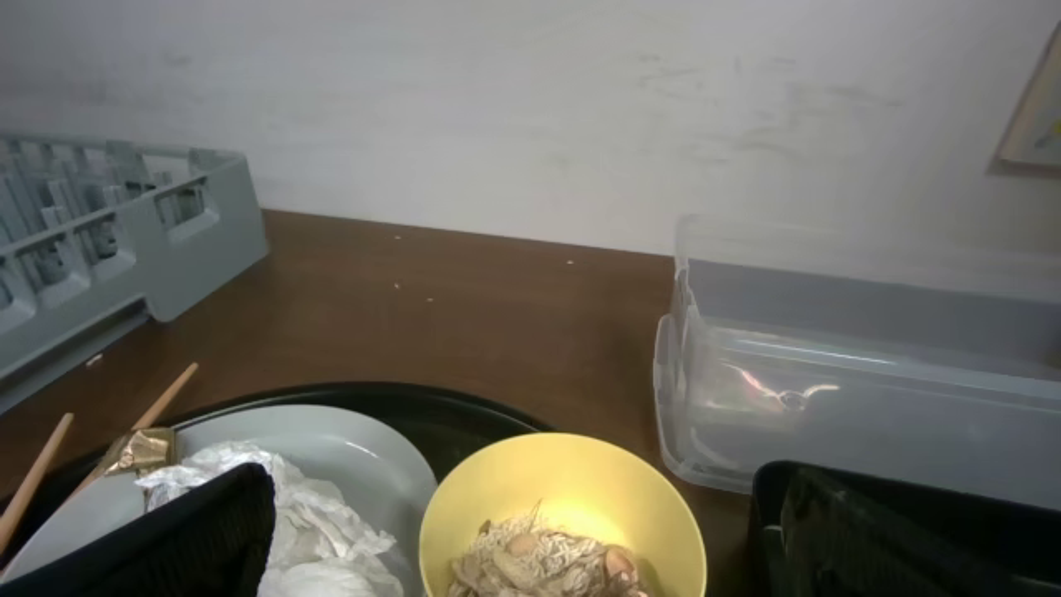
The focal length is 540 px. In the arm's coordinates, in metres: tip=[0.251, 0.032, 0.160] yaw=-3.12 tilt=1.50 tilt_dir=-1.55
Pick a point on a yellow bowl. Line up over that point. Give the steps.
Yellow bowl: at (609, 499)
Where the gripper would land: below the image
Offset right in the image ≈ 0.048 m
Offset up in the image ≈ 0.120 m
Image right, in the arm's axes = (cos(yaw), sin(yaw)) = (cos(-3.12), sin(-3.12)) = (-1.000, -0.022)
Image up, in the arm's axes = (-sin(yaw), cos(yaw)) = (0.022, -1.000)
Move = offset right × image right + offset up × image up = 0.048 × (-1.000, -0.022) + 0.120 × (0.022, -1.000) = (-0.045, -0.121) m
New position = tip + move = (0.251, 0.032) + (-0.045, -0.121) = (0.206, -0.089) m
Distance to move = √((-0.045)² + (-0.121)²) = 0.129 m
Lined up before moving (within 0.02 m)? 0.129 ≥ 0.02, so no
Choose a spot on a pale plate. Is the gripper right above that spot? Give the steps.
Pale plate: at (343, 448)
Where the gripper would land: below the image
Offset right in the image ≈ -0.101 m
Offset up in the image ≈ 0.170 m
Image right, in the arm's axes = (cos(yaw), sin(yaw)) = (cos(-3.12), sin(-3.12)) = (-1.000, -0.022)
Image up, in the arm's axes = (-sin(yaw), cos(yaw)) = (0.022, -1.000)
Move = offset right × image right + offset up × image up = -0.101 × (-1.000, -0.022) + 0.170 × (0.022, -1.000) = (0.105, -0.168) m
New position = tip + move = (0.251, 0.032) + (0.105, -0.168) = (0.356, -0.136) m
Distance to move = √(0.105² + (-0.168)²) = 0.198 m
Lined up (within 0.02 m)? 0.198 ≥ 0.02, so no
